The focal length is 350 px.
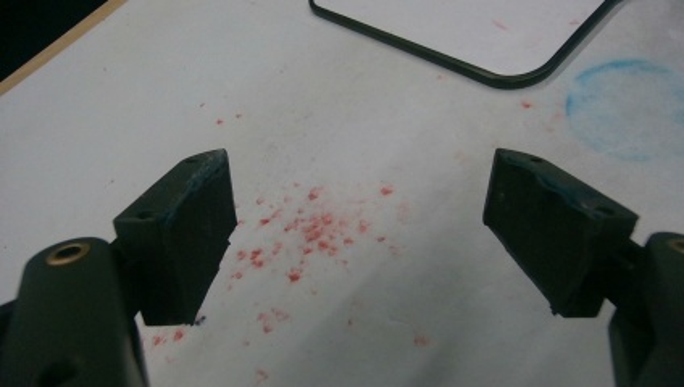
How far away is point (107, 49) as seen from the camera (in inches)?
11.41

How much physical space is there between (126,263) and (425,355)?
9.0cm

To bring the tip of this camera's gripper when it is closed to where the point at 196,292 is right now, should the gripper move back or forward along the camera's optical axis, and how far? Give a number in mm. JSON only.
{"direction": "back", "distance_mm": 27}

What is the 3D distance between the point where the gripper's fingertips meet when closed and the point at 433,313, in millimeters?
53

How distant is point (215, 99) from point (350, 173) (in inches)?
4.30

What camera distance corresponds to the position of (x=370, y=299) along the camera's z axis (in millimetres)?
127

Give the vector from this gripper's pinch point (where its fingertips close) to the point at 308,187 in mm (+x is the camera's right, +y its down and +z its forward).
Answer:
(-20, 2, 51)

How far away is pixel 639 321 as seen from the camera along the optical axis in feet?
0.20

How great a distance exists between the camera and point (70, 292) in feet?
0.19

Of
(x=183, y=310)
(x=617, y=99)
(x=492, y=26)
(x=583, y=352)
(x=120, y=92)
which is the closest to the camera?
(x=183, y=310)

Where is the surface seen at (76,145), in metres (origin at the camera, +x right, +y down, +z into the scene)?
(-0.177, -0.032, 0.232)

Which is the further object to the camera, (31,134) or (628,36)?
(31,134)

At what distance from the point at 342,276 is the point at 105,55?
0.934ft

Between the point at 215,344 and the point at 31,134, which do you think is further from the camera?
the point at 31,134

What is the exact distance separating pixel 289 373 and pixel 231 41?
8.32 inches

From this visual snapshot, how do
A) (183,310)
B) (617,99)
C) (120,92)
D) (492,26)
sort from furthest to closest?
(120,92)
(492,26)
(617,99)
(183,310)

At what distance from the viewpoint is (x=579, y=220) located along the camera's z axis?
0.232 ft

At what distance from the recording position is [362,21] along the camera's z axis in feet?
0.66

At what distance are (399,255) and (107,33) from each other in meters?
0.33

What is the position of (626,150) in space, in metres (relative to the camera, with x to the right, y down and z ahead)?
(0.102, -0.015, 0.124)

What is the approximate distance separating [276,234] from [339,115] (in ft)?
0.22

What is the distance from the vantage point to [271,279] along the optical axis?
0.14 m

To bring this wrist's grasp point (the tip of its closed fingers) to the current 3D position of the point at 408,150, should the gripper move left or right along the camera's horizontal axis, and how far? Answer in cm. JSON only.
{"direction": "right", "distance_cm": 2.4}

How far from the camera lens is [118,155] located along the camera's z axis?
0.21 meters

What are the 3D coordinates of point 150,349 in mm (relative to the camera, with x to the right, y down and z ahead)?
(-78, 64, 142)

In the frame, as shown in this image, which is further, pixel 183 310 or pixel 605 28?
pixel 605 28

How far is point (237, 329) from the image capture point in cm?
13.6
